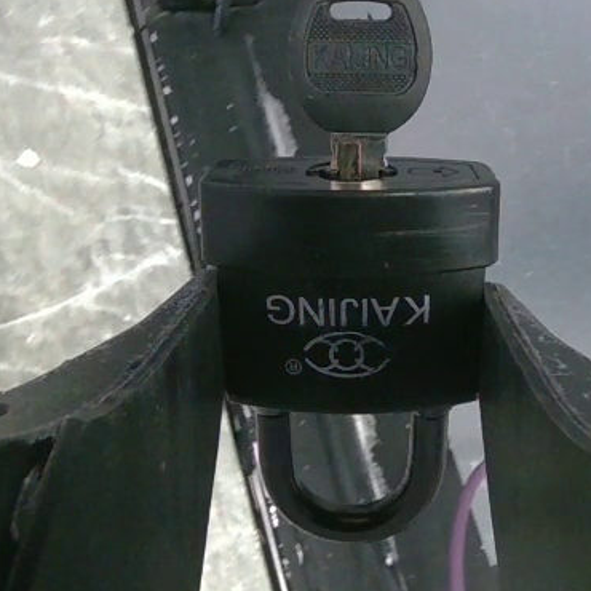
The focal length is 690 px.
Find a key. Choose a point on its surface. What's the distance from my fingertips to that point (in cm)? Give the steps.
Where the fingertips would meet: pixel (362, 294), depth ~ 14.9 cm
Key: pixel (361, 26), depth ~ 12.7 cm
Forward = object depth - fingertip depth = 12.7 - 14.9 = -2.2 cm
Right of the fingertips ~ 0.1 cm
Down from the fingertips ~ -5.2 cm
Distance = sqrt(forward**2 + right**2 + down**2) = sqrt((-2.2)**2 + 0.1**2 + (-5.2)**2) = 5.6 cm
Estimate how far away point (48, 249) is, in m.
0.381
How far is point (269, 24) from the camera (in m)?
0.478
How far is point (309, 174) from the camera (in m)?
0.136
